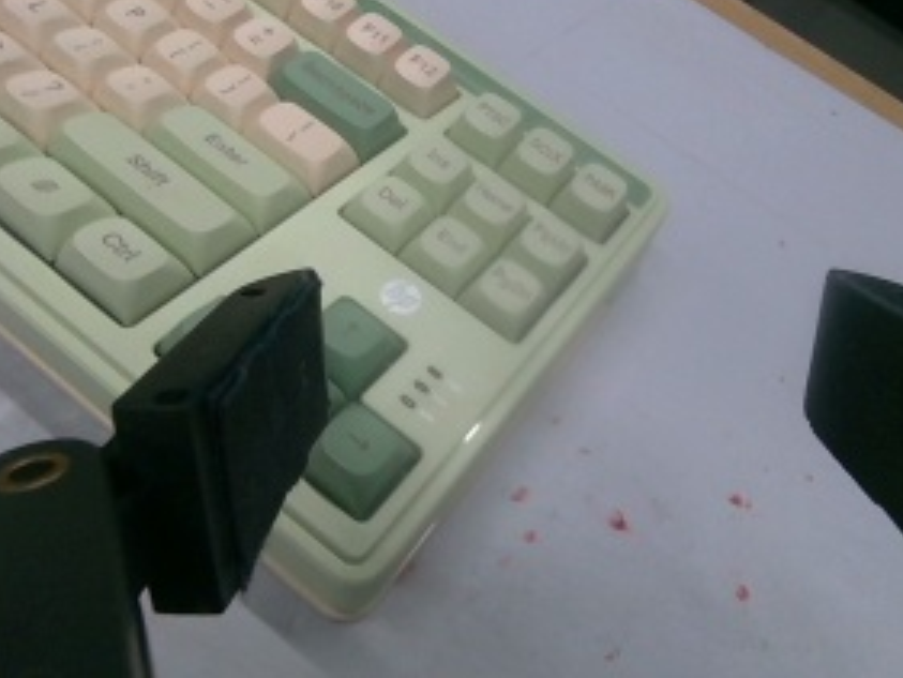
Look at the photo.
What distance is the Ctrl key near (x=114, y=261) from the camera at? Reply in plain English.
Relative to the camera, the Ctrl key near (x=114, y=261) sits at a depth of 14.7 cm.
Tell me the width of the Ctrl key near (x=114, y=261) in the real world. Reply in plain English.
The real width of the Ctrl key near (x=114, y=261) is roughly 2.1 cm.
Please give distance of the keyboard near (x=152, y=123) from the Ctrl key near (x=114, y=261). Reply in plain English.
The distance of the keyboard near (x=152, y=123) from the Ctrl key near (x=114, y=261) is about 4.6 cm.
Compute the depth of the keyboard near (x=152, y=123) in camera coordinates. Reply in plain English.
Seen from the camera, the keyboard near (x=152, y=123) lies at a depth of 17.5 cm.
